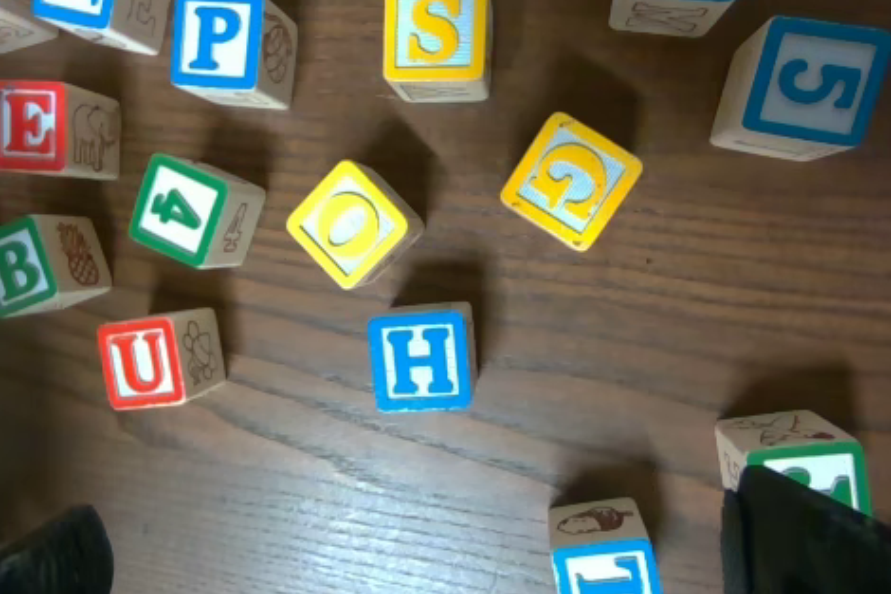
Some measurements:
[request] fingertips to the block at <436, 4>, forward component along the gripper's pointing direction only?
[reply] Something like 127 millimeters.
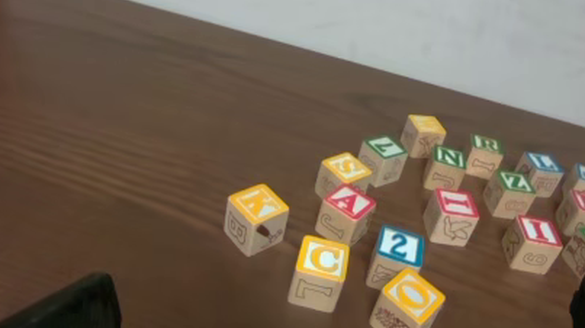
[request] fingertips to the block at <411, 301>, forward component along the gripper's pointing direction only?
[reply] Something like 130 millimeters.
